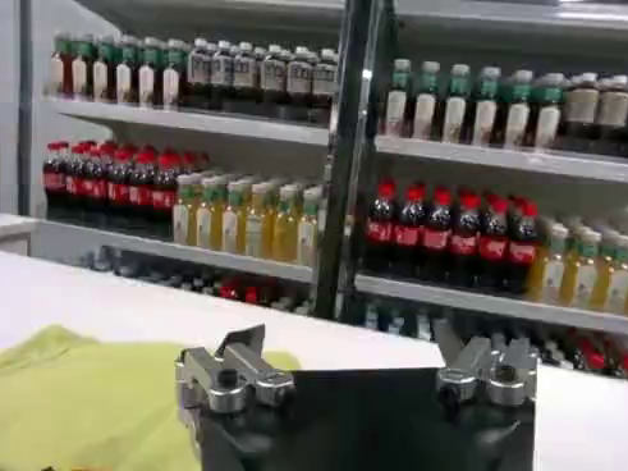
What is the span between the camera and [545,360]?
1.039 metres

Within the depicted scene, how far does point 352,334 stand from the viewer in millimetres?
561

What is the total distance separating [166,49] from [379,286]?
2.857 ft

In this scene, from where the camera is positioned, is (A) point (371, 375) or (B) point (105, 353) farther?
(B) point (105, 353)

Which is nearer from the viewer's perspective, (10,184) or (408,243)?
(408,243)

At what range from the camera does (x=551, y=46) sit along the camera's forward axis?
3.575 ft

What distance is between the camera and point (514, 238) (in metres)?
1.013

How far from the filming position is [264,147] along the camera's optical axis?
142.9 cm

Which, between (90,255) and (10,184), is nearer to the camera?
(90,255)

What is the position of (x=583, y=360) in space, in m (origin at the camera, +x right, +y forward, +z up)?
(0.690, 1.024, -0.318)

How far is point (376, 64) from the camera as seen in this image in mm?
977

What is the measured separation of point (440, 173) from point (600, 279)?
0.535m

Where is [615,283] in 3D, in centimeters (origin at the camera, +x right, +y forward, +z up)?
(72.1, 95.5, -11.4)

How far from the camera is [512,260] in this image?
101.8 cm

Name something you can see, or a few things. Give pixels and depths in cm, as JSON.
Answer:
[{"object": "shirt", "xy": [58, 397], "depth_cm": 28.7}]

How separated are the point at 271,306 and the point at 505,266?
2.133ft

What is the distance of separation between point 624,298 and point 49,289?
1.165 m

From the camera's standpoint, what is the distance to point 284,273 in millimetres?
1122
